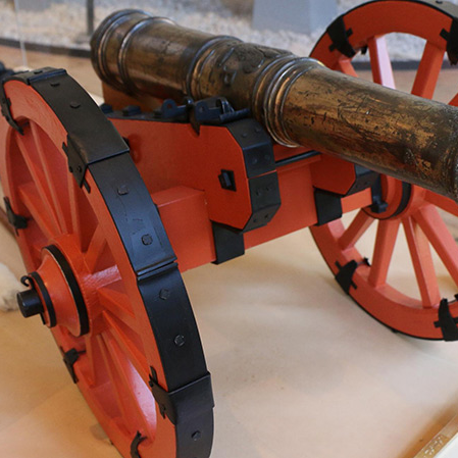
Prompt: Length of the wheel spoke near (x=52, y=174) in m? Return JSON.
Response: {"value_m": 0.21}

